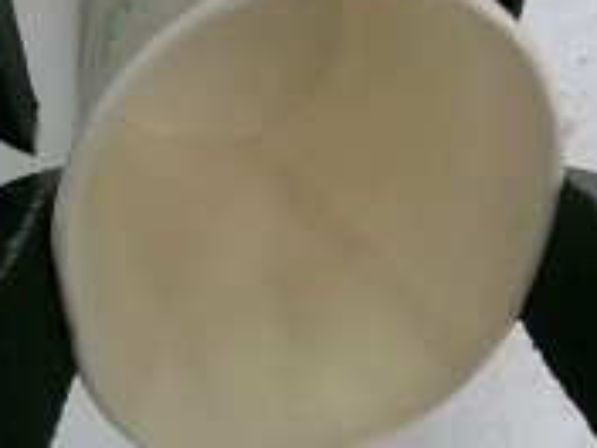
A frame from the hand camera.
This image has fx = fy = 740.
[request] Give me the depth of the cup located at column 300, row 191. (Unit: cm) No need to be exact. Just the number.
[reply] 15
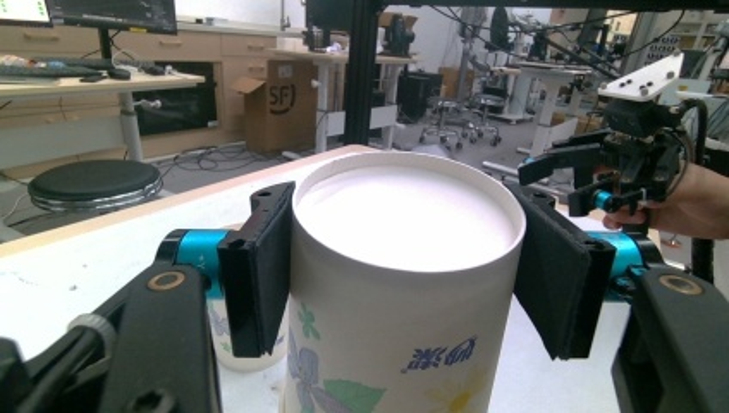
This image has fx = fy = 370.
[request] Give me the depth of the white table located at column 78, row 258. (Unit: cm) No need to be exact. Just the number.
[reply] 35
